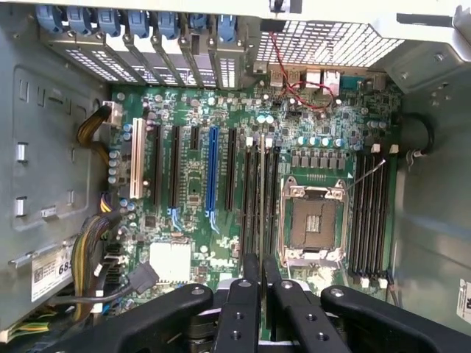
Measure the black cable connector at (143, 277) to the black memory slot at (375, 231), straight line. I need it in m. 0.251
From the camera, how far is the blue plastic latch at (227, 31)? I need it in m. 0.197
